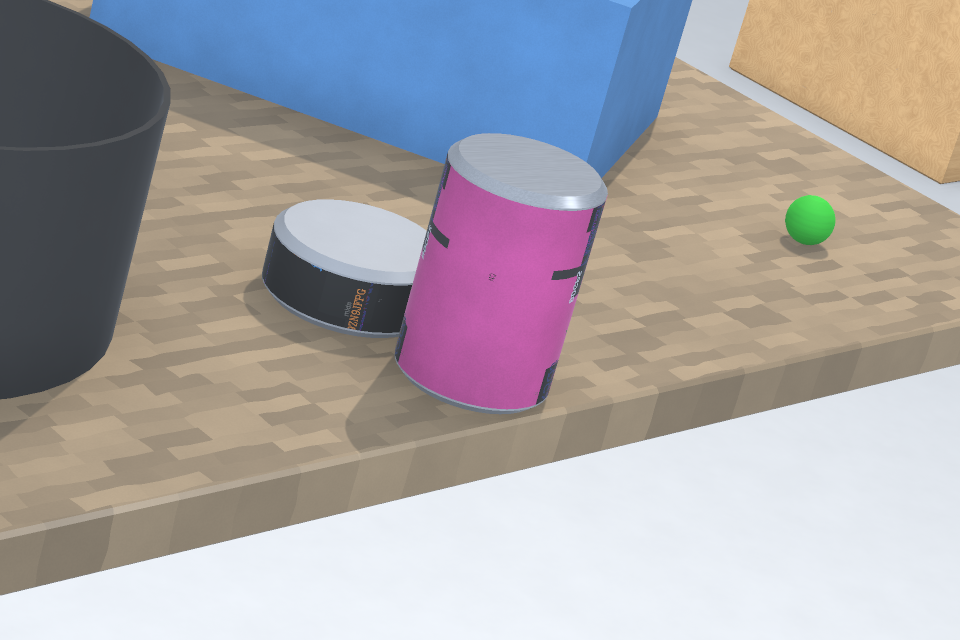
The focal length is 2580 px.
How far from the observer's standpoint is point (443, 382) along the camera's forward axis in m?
1.16

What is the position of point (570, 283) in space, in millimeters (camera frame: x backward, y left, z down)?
(-1153, -40, -16)

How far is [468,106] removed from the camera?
4.663ft

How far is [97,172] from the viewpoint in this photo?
104.1cm

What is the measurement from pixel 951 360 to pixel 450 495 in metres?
1.25

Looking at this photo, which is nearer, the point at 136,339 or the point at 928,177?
the point at 136,339

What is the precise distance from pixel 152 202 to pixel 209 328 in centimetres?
13.4

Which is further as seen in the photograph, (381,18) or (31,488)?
(381,18)

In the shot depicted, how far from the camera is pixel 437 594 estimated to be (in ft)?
8.04

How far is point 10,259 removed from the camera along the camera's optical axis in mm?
1033

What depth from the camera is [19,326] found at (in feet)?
3.45

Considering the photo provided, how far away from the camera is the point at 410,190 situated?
4.557 feet

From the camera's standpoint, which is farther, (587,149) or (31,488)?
(587,149)

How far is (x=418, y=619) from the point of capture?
7.877 ft

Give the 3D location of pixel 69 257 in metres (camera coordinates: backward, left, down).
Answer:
(-1.053, 0.168, -0.026)

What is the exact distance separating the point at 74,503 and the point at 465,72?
483 mm

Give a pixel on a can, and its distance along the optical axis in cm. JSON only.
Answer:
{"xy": [499, 273], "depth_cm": 113.5}

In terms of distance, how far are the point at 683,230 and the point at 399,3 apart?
202 mm
